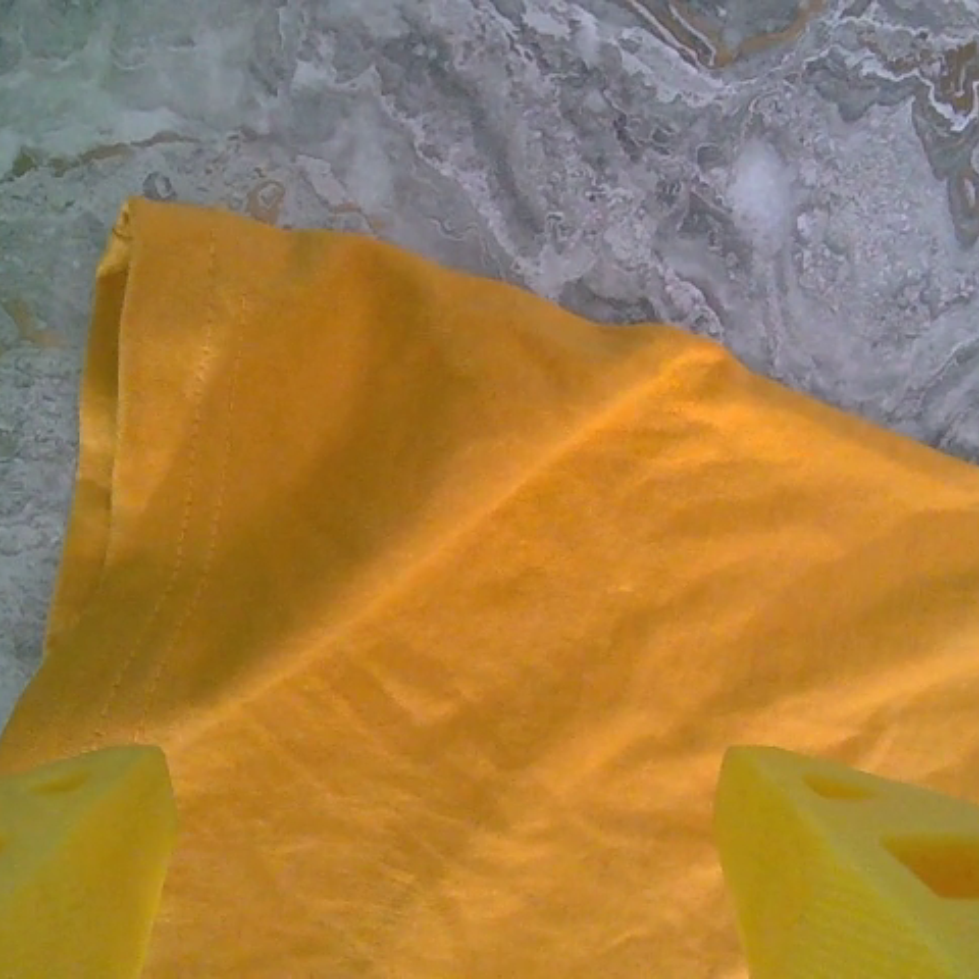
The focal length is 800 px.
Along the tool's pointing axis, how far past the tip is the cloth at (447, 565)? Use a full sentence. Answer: Moving straight along its axis, the tool tip reaches the level of the cloth at (447, 565) after 7.7 cm.
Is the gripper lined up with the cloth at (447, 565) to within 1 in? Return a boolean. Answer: true
